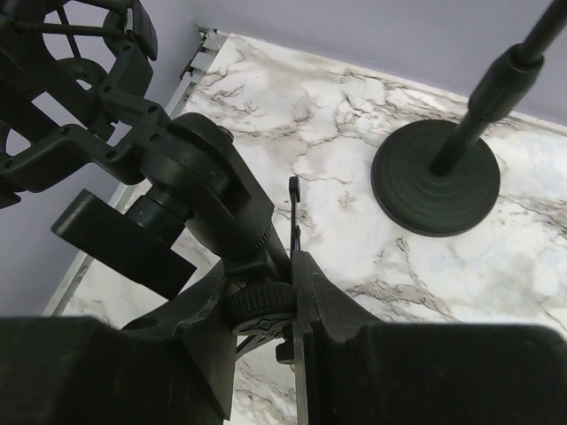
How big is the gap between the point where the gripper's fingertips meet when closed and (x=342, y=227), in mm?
169

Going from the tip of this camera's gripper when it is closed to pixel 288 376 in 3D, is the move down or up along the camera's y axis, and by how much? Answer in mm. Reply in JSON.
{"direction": "down", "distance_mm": 109}

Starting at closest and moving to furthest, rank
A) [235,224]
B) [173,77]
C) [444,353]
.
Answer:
[444,353]
[235,224]
[173,77]

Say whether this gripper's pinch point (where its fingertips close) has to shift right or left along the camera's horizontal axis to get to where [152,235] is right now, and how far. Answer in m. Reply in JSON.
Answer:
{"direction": "left", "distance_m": 0.030}

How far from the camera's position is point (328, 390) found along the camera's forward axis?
0.06 m

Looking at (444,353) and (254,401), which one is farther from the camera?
(254,401)

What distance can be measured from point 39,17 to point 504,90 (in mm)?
214

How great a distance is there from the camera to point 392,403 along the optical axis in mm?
30

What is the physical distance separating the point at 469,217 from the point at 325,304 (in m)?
0.25

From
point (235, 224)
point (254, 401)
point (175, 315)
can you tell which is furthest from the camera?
point (254, 401)

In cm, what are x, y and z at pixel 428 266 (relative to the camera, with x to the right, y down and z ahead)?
(12.0, 4.2, 29.2)

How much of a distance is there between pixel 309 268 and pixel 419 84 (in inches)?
11.83

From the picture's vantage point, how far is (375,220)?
30.7 centimetres

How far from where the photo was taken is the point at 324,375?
2.09 inches

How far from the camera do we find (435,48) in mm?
308

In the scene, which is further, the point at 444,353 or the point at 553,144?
the point at 553,144

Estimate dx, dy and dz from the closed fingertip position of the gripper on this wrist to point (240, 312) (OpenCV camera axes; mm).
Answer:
(-7, 10, -47)

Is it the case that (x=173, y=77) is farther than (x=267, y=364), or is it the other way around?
(x=173, y=77)

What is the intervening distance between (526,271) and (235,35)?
0.37 meters

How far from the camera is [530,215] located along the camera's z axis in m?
0.30

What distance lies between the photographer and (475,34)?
281mm

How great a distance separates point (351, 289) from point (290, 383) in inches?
3.55

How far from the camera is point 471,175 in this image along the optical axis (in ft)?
0.97

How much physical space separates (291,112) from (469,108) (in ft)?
0.58

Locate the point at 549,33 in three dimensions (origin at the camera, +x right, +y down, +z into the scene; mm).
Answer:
(119, -83, 155)

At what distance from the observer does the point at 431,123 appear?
31.4cm

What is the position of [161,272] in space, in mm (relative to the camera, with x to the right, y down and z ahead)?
(-35, 16, 97)
